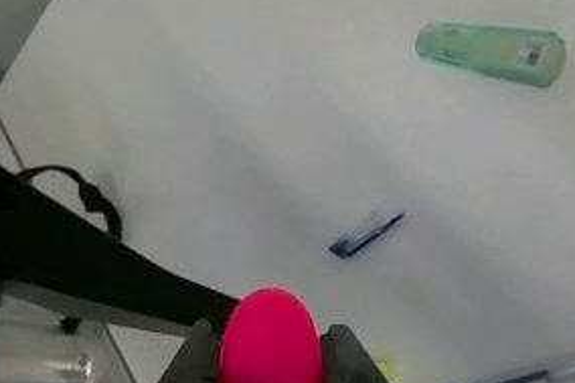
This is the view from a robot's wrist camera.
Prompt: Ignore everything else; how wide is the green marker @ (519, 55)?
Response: Around 2.7 cm

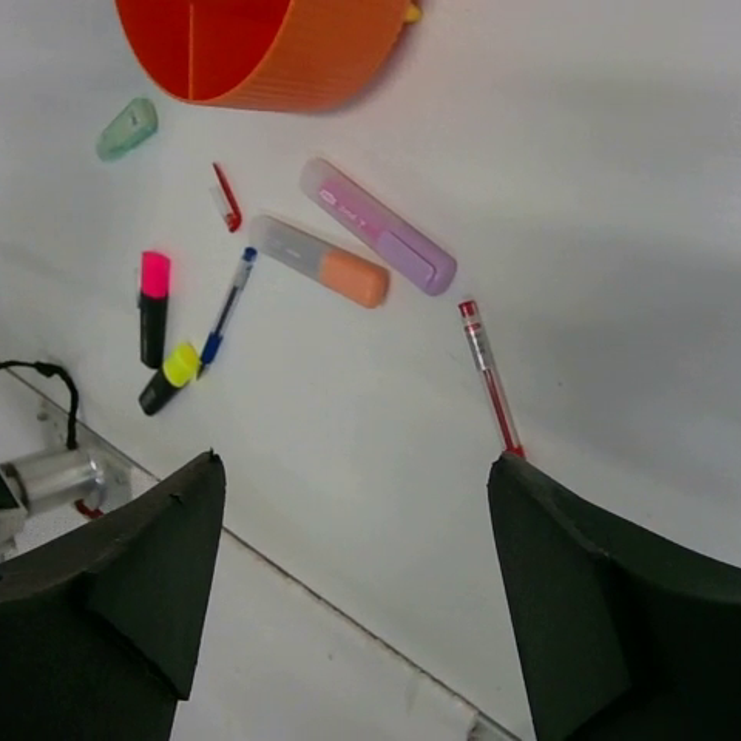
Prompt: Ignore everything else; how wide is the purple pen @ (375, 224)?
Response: Around 2.3 cm

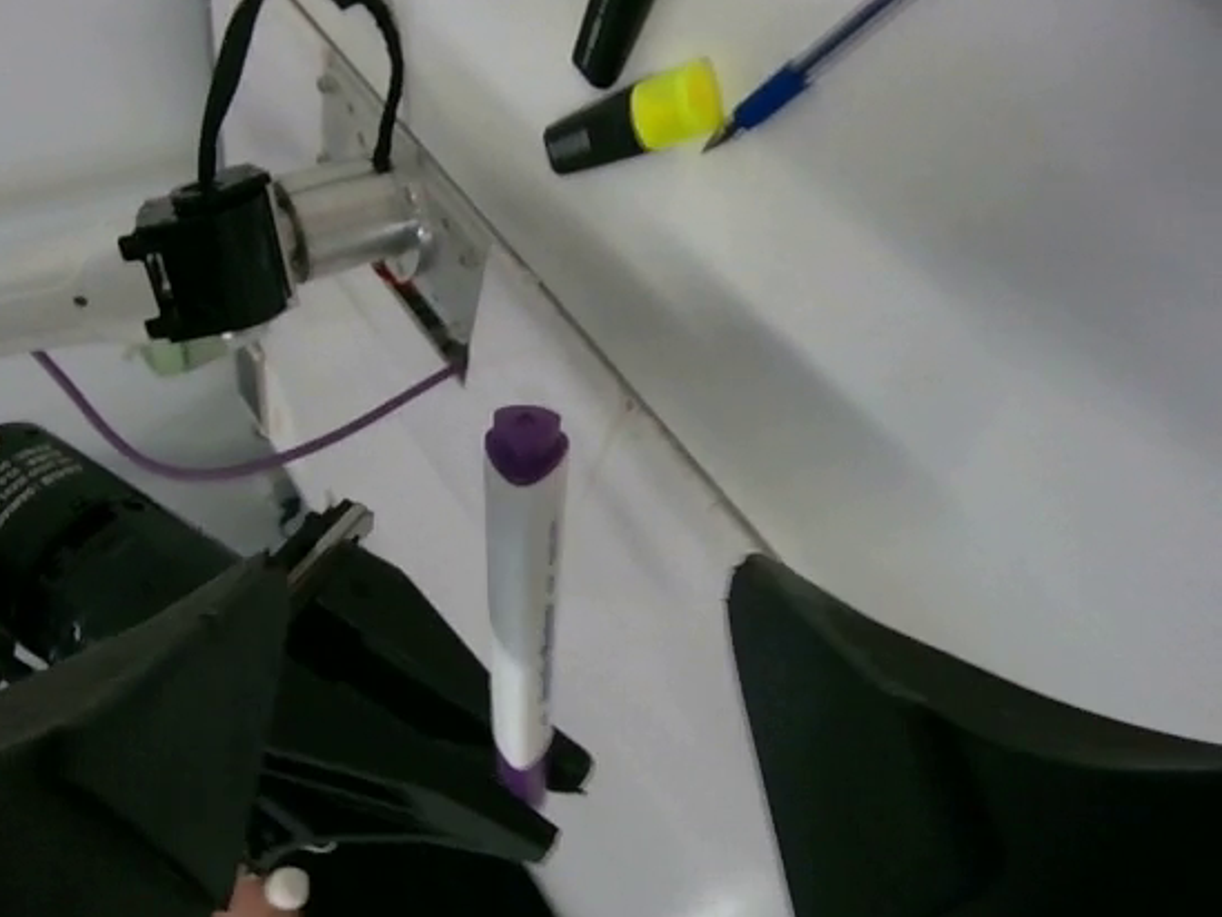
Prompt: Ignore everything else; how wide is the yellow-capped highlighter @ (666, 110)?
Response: Around 2.6 cm

